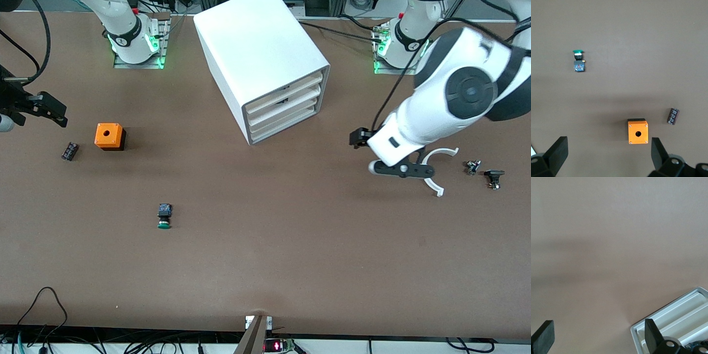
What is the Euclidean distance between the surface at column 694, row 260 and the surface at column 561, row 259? 425 mm
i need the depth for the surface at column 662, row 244 486 mm
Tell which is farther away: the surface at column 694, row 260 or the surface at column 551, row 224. The surface at column 694, row 260
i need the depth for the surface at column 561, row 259 457 mm
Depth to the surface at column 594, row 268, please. 480 mm
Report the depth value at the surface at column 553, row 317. 511 mm
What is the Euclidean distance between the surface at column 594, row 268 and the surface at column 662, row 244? 225 mm
